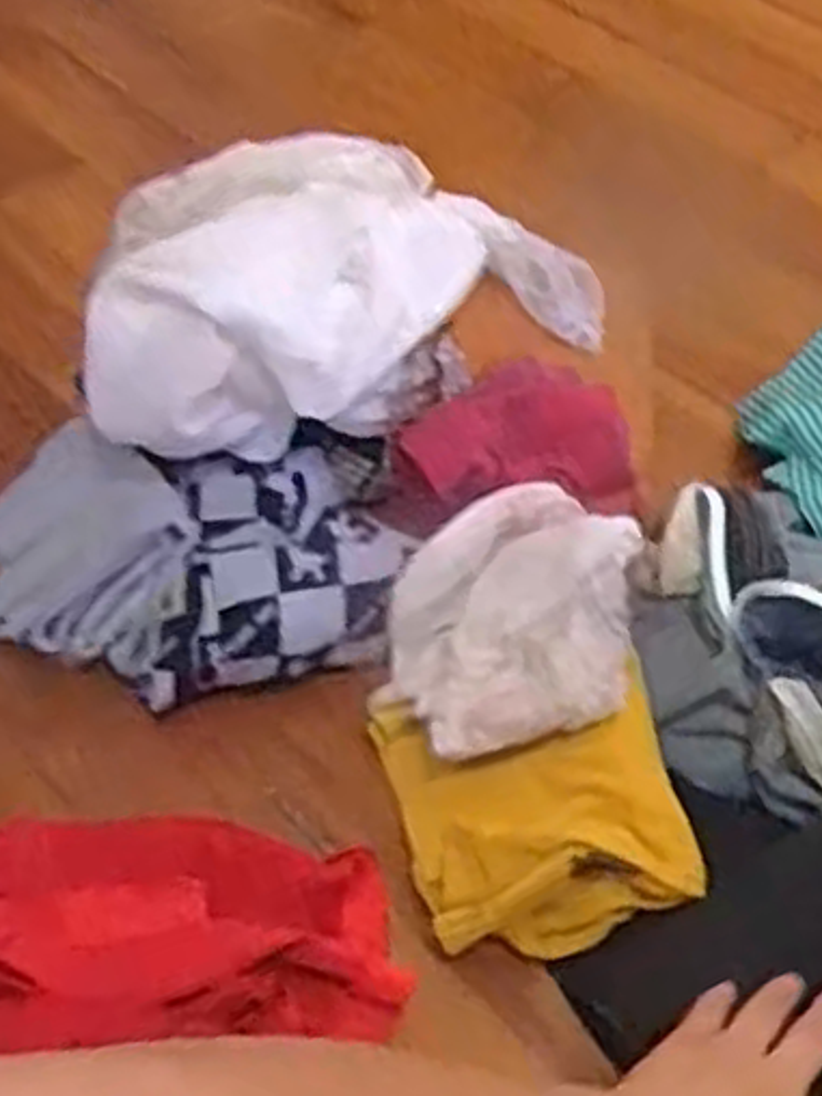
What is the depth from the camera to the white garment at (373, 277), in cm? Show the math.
Opposite edges: (83, 398), (597, 277)
Actual size parallel to the image plane ≈ 34.4 cm
Apparent size = sqrt((597 - 83)^2 + (398 - 277)^2) = 528 px
Focal length ≈ 1330 px
Distance = focal length * actual size / apparent size = 1330 * 34.4 / 528 = 86.7 cm
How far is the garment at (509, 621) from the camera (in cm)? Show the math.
Opposite edges: (507, 487), (507, 751)
Actual size parallel to the image plane ≈ 15.9 cm
Apparent size = 751 - 487 = 264 px
Distance = focal length * actual size / apparent size = 1330 * 15.9 / 264 = 80.1 cm
